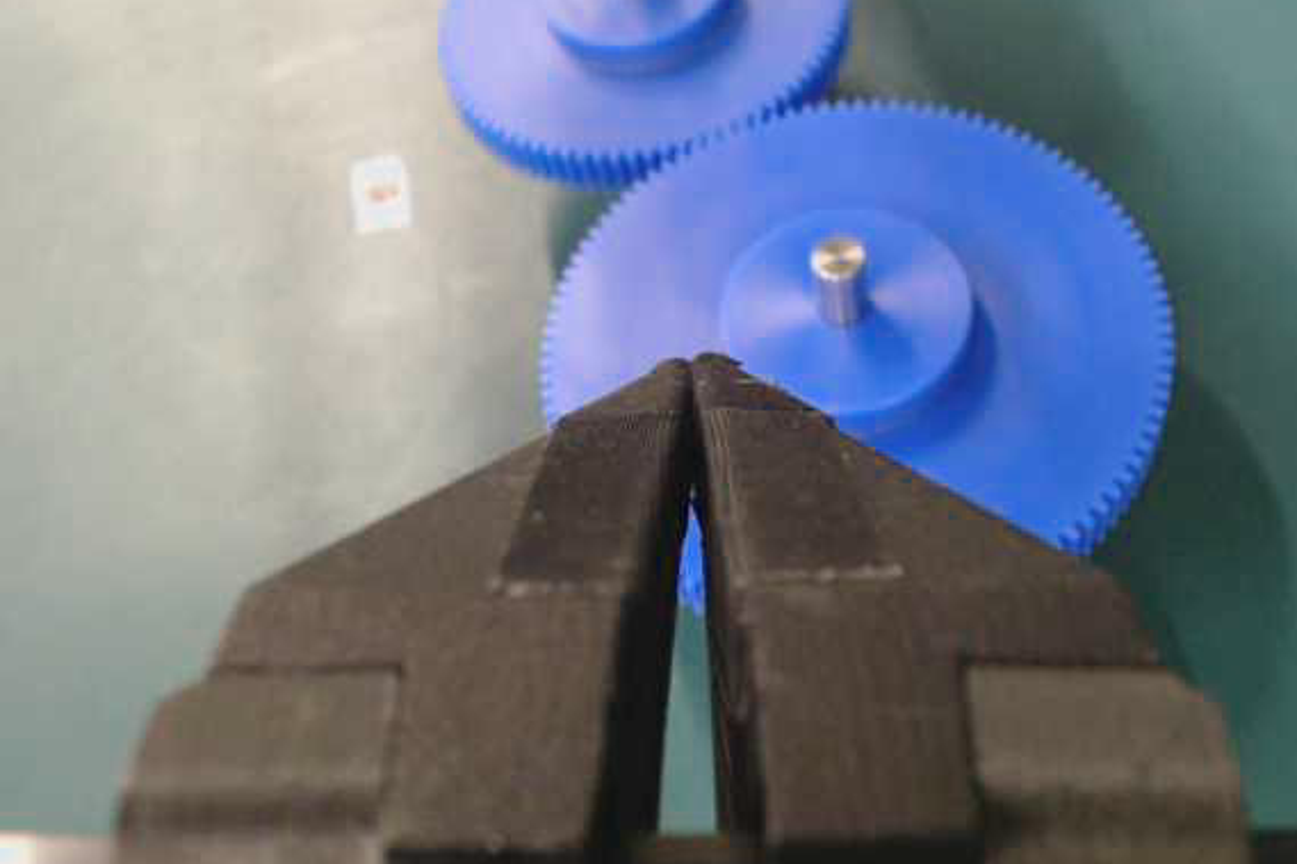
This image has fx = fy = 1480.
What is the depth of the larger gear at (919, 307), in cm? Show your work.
Real size ≈ 14.1 cm
Opposite edges: (593, 228), (1173, 369)
Apparent size = sqrt((1173 - 593)^2 + (369 - 228)^2) = 597 px
Depth = focal length * real size / apparent size = 1480 * 14.1 / 597 = 35.0 cm
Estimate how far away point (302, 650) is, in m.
0.082
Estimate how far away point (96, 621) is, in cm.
38.2
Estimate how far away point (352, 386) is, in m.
0.413
